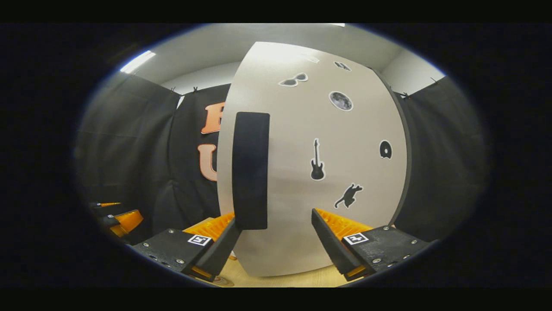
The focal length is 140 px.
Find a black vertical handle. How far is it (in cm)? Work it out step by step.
Pixel: (250, 149)
Edge pixels: (232, 170), (267, 171)
Span in the image = sqrt((267 - 232)^2 + (171 - 170)^2) = 35 px
Actual span: about 3.0 cm
Distance = focal length * actual span / span in the image = 140 * 3.0 / 35 = 12.0 cm
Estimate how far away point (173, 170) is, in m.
0.69
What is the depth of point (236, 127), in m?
0.11
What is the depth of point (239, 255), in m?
0.14
